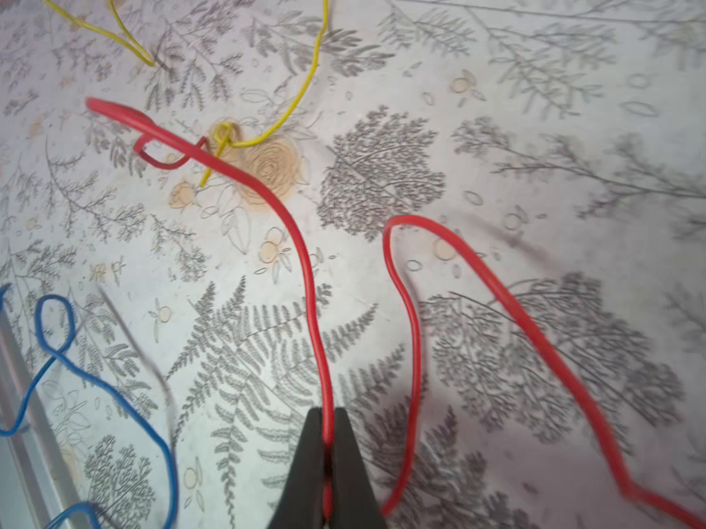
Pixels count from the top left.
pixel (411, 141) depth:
5 inches
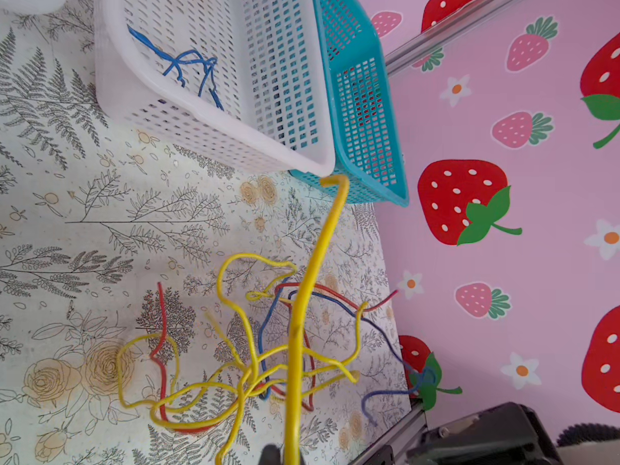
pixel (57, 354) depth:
9 inches
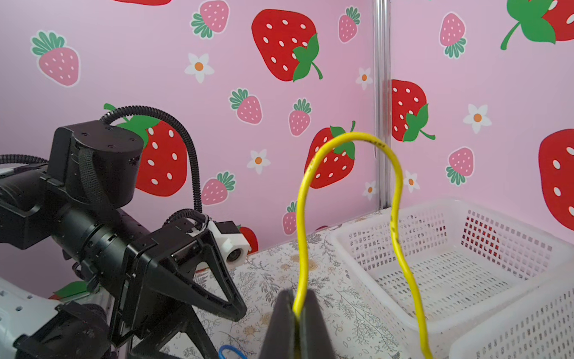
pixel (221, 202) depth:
29 inches
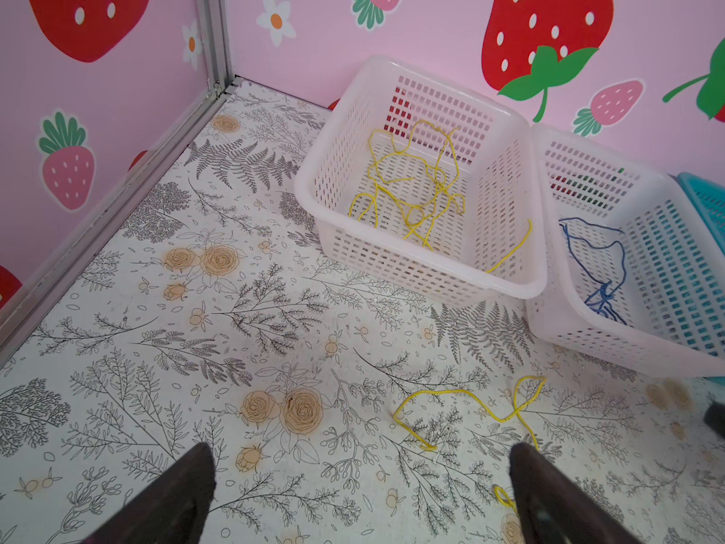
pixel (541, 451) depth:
12 inches
